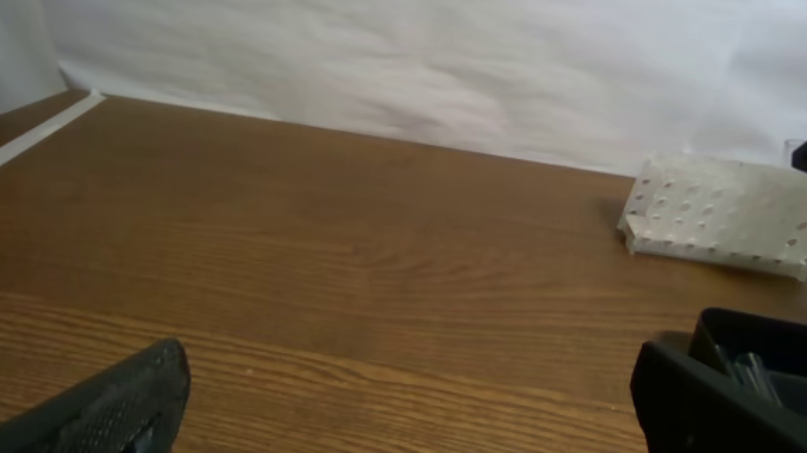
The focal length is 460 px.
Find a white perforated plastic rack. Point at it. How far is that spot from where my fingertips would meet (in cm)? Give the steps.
Where the fingertips would meet: pixel (408, 369), depth ≈ 9.6 cm
White perforated plastic rack: pixel (724, 213), depth ≈ 43.0 cm
Forward = object depth − fingertip depth = 43.0 − 9.6 = 33.4 cm
Right of the fingertips ≈ 30.1 cm
Down from the fingertips ≈ -2.4 cm
Distance = √(forward² + right² + down²) = √(33.4² + 30.1² + (-2.4)²) = 45.0 cm
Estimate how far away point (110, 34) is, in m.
0.625
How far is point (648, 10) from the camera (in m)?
0.523
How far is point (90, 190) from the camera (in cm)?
44.7
